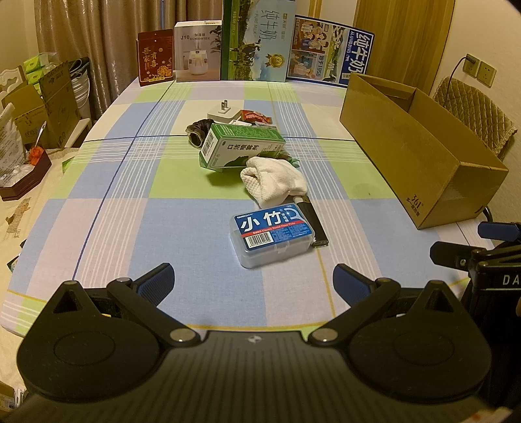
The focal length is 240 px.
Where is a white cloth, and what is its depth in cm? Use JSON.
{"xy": [270, 179], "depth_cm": 29.6}
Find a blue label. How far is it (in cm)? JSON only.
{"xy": [268, 226], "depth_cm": 26.0}
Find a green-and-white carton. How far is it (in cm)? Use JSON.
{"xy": [228, 146], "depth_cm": 31.0}
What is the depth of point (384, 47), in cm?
69.4
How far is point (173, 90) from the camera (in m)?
0.60
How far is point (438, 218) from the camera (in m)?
0.30
